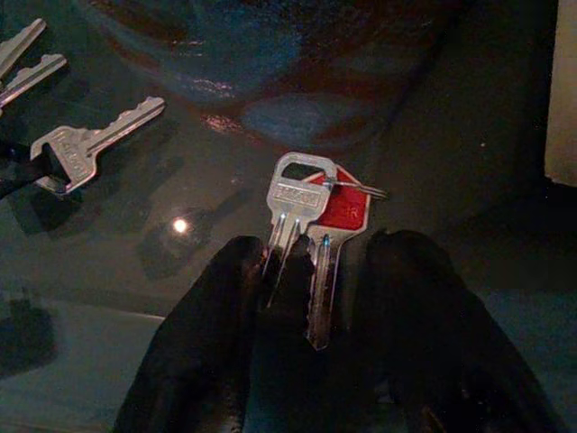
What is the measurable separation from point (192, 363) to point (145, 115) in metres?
0.083

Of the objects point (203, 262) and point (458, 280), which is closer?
point (458, 280)

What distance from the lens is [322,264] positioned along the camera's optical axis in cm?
10.8

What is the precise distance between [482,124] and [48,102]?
5.60 inches

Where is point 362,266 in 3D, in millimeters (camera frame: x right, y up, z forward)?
(22, -16, 107)

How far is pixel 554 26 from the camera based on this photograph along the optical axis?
114 mm

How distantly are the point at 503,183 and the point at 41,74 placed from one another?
0.152 m

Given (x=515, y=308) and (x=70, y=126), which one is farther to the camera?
(x=70, y=126)

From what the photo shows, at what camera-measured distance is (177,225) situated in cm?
11.3

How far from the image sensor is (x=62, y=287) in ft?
0.366

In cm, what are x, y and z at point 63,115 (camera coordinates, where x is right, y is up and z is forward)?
(-7.5, 3.3, 12.2)

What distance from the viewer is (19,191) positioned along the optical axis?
0.117 m

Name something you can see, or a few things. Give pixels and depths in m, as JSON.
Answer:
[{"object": "red tag", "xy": [346, 209], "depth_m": 0.110}]

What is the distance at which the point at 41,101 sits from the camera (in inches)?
4.84

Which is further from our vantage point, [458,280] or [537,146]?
[537,146]

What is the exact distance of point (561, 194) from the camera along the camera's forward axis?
10.5cm

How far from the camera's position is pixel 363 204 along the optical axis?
111 millimetres

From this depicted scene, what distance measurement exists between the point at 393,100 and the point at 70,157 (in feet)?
0.333
